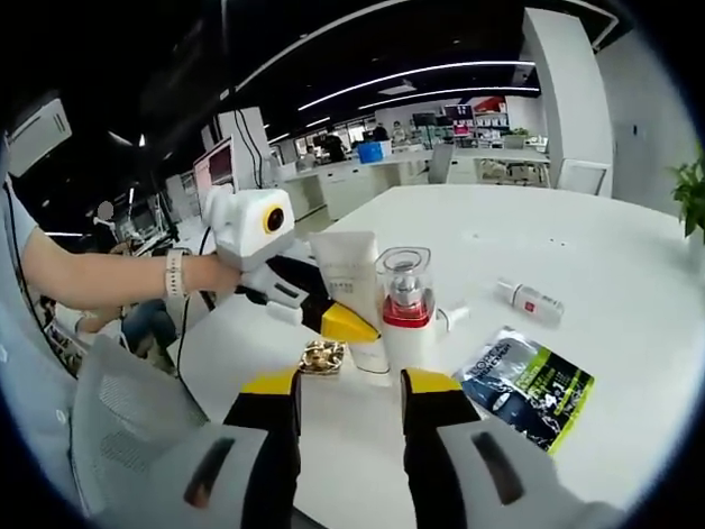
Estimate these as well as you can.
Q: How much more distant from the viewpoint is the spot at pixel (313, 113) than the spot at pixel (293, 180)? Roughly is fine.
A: Measured from the camera, the spot at pixel (313, 113) sits behind the spot at pixel (293, 180) by 135 cm.
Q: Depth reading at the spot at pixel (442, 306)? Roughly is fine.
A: The distance between the lens and the spot at pixel (442, 306) is 34 cm.
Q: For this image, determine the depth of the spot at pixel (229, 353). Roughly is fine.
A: The distance from the camera to the spot at pixel (229, 353) is 35 cm.
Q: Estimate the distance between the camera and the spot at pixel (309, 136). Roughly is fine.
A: Seen from the camera, the spot at pixel (309, 136) lies at a depth of 487 cm.
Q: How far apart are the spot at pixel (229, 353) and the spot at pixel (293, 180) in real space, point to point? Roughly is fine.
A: The 3D distance between the spot at pixel (229, 353) and the spot at pixel (293, 180) comes to 336 cm.
